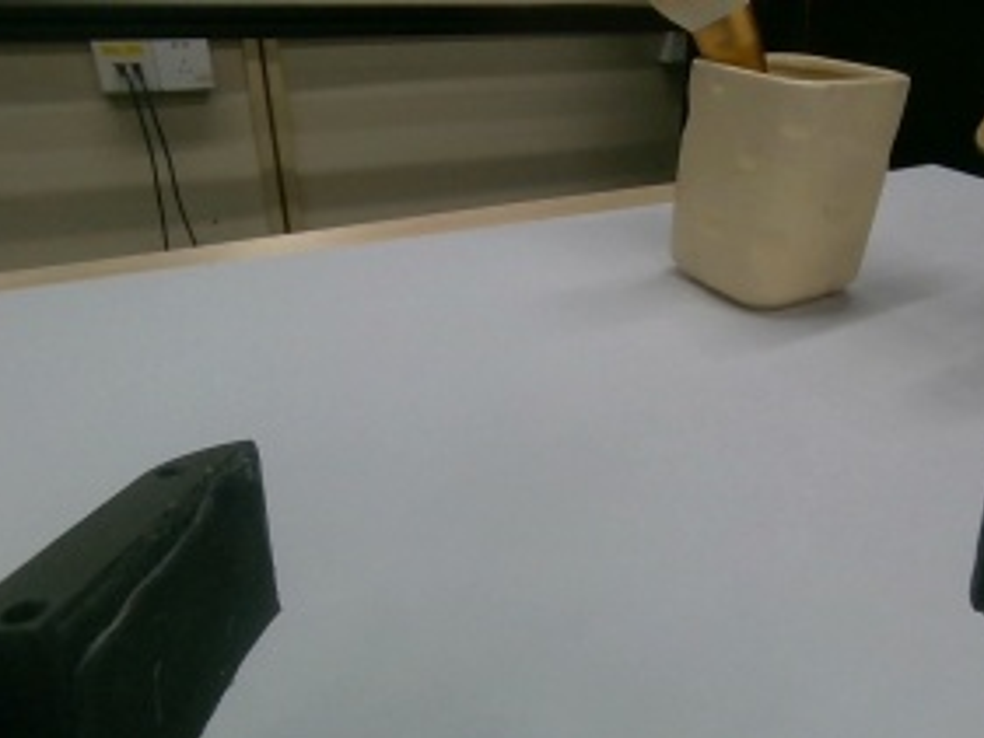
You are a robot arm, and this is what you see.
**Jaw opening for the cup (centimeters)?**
9.6 cm

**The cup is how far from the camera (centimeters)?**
32.9 cm

